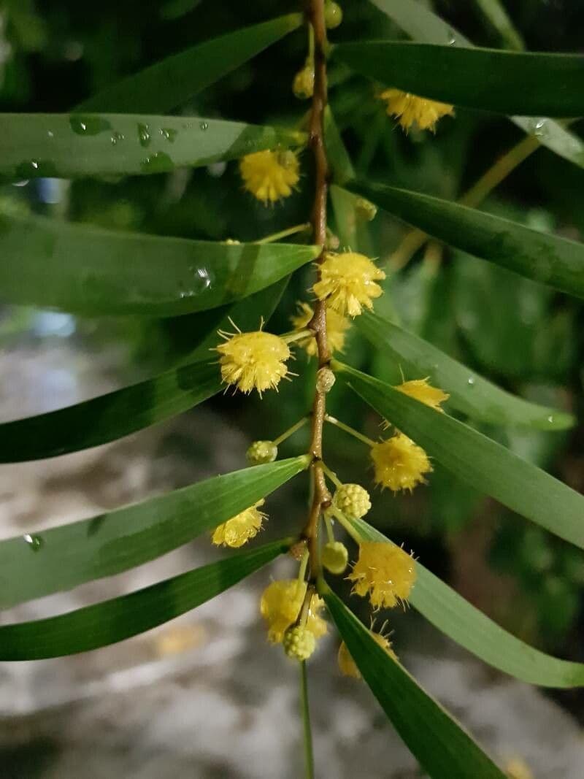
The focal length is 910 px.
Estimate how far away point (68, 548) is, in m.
0.095
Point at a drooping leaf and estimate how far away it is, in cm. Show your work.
Pixel: (188, 71)
Edge pixels: (79, 112), (301, 20)
Span in pixels = √((301 − 79)² + (112 − 20)²) = 240 px
Physical span ≈ 2.9 cm
Distance from the camera = focal length × physical span ÷ span in pixels = 910 × 2.9 ÷ 240 = 11.0 cm
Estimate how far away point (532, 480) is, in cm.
9.7
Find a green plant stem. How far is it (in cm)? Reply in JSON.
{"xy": [286, 233], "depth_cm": 10.7}
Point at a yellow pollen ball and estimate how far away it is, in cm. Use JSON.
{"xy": [415, 109], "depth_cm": 11.2}
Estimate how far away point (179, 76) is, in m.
0.110
